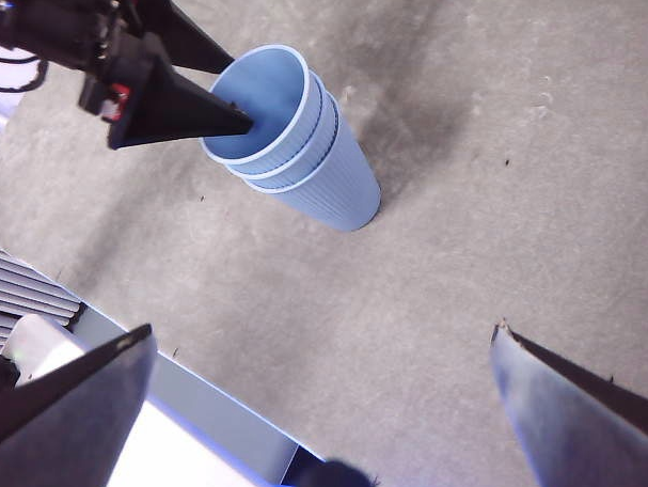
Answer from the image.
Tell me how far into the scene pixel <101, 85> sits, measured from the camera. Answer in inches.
10in

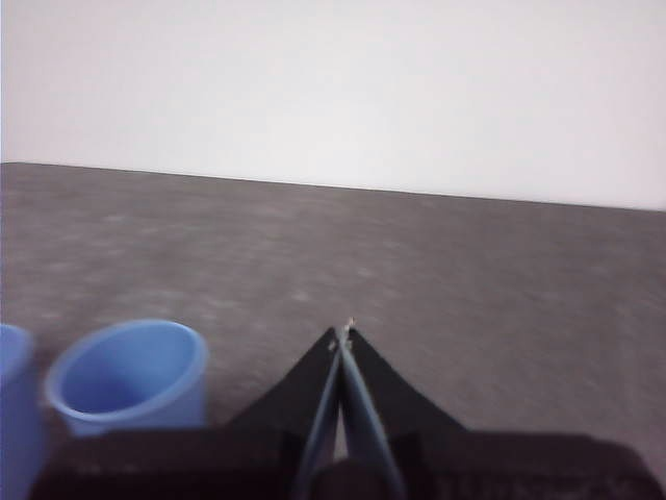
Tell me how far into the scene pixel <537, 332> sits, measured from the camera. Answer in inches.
18in

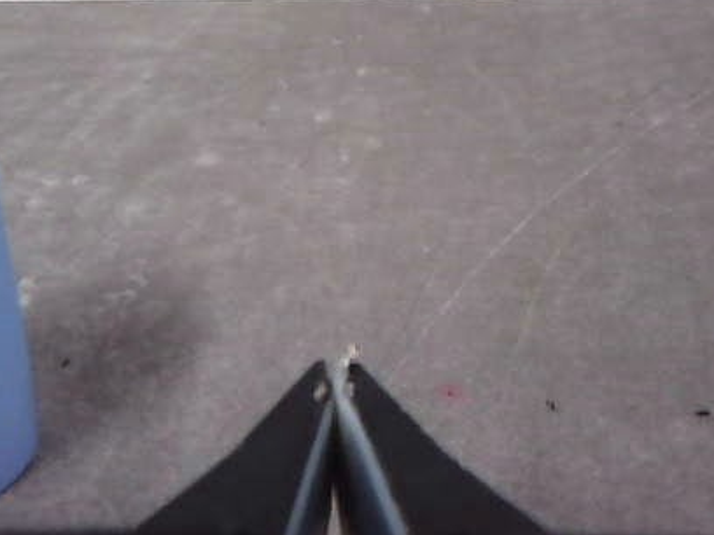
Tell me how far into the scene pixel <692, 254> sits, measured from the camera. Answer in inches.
14in

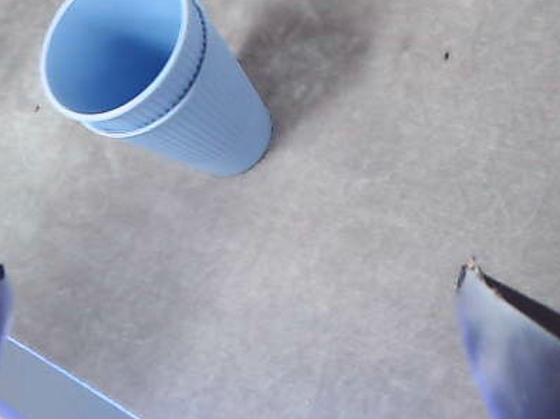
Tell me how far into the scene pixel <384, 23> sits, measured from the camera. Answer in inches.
15in

